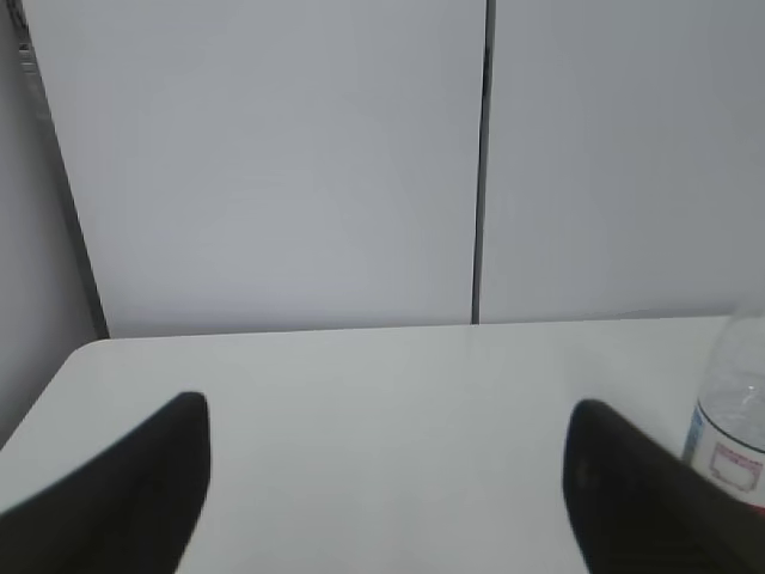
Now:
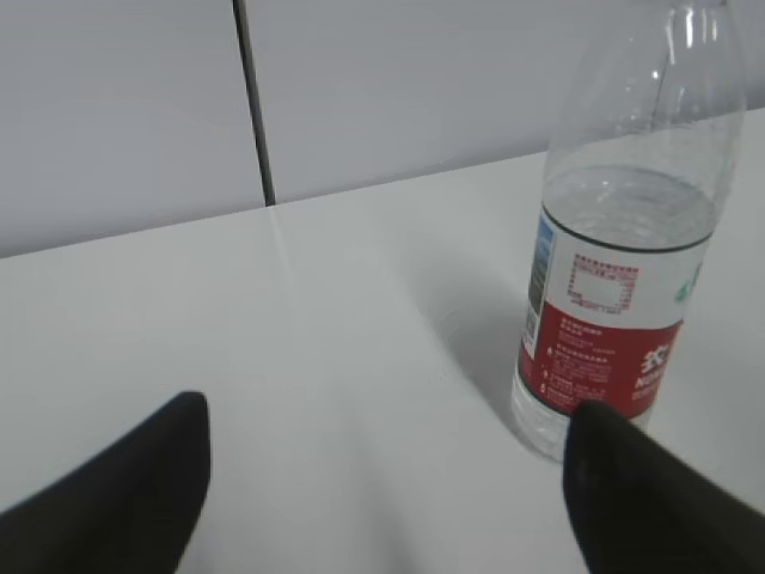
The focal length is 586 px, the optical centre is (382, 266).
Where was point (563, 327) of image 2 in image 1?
hidden
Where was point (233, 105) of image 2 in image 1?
[462, 246]
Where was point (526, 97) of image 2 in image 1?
[715, 263]
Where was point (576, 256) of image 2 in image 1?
[717, 443]
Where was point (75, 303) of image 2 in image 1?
[333, 376]
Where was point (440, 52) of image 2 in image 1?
[638, 222]
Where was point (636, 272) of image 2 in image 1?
[761, 466]
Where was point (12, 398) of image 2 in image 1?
[294, 439]
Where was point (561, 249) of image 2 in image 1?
[706, 435]
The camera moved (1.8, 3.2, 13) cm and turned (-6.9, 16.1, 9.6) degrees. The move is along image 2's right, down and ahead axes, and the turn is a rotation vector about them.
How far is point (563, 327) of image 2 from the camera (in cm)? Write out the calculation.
In image 1: hidden, so can't triangulate
Depth: about 23.2 cm
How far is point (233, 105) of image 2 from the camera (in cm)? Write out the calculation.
In image 1: (462, 246)
Lens distortion: small
With the camera's turn undone = (462, 246) rotated by (6.9, -16.1, -9.6) degrees = (286, 175)
Parallax in y = 175 - 105 = 70 px
Pixels from centre = 175 - 266 = -91 px
Depth = (focal length * move down - pixels from centre * move ahead) / parallax = (586 * 3.2 - (-91) * 13) / 70 = (1875.2 - (-1183)) / 70 = 3058.2 / 70 = 43.7 cm
